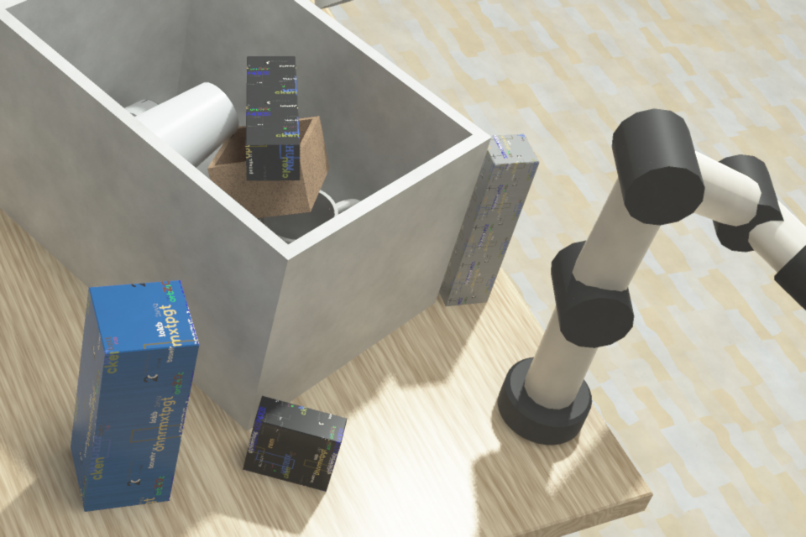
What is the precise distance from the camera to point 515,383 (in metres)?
1.463

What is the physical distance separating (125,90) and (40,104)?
0.216 metres

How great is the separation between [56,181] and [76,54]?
14.5 cm

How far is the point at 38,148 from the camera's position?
1429mm

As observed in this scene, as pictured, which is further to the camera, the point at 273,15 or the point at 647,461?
the point at 647,461

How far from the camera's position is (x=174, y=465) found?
4.248 ft

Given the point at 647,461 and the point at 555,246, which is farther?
the point at 555,246

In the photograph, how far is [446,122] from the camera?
1.424 metres

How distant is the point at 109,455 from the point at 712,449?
1568mm

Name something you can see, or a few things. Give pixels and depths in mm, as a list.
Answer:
- box [489, 220]: 1485 mm

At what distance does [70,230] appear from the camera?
1.453m

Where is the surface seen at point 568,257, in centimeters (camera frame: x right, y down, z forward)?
(14.4, -1.0, 137.4)

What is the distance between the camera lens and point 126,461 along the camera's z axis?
1271mm

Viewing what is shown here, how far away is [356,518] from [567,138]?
6.108 ft

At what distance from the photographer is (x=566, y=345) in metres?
1.393

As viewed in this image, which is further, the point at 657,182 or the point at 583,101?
the point at 583,101

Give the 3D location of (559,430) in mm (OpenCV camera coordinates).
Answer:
(144, 149, 1447)

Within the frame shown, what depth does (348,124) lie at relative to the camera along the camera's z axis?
1515 millimetres
